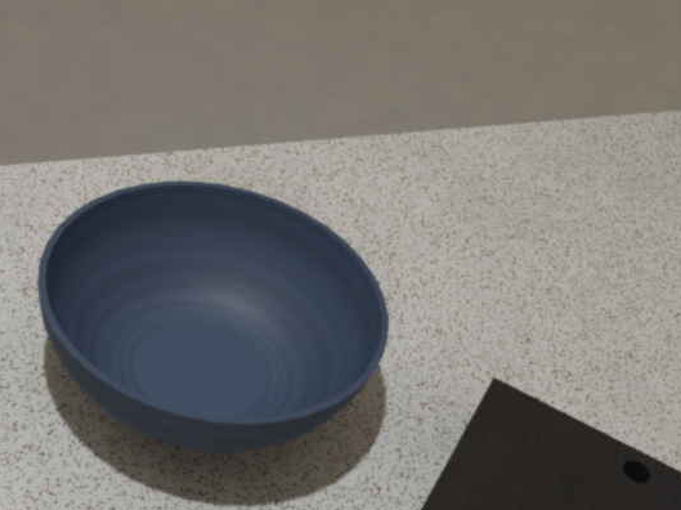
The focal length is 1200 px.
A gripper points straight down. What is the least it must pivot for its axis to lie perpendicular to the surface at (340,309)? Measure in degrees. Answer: 61°
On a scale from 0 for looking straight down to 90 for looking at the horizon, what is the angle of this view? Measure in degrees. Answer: 52°
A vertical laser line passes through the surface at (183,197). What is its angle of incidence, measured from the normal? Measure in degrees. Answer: 81°
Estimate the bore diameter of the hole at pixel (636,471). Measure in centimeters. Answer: 1.3 centimeters
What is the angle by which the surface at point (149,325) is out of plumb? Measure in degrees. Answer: 82°
